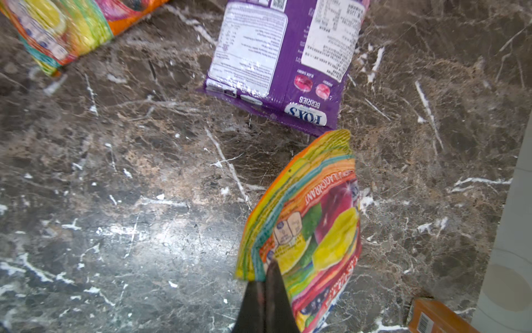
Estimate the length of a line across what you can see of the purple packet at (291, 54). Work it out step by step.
Physical size ≈ 11.9 cm
Endpoints: (219, 35), (347, 69)
Apparent size = sqrt((347 - 219)^2 + (69 - 35)^2) = 132 px
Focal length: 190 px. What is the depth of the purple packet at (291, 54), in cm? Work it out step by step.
Distance = focal length * physical size / apparent size = 190 * 11.9 / 132 = 17.1 cm
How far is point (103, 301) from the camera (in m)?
0.182
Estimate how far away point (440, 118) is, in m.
0.223
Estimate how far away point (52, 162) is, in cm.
16.5
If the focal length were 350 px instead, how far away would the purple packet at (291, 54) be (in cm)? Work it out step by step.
Distance = focal length * physical size / apparent size = 350 * 11.9 / 132 = 31.6 cm
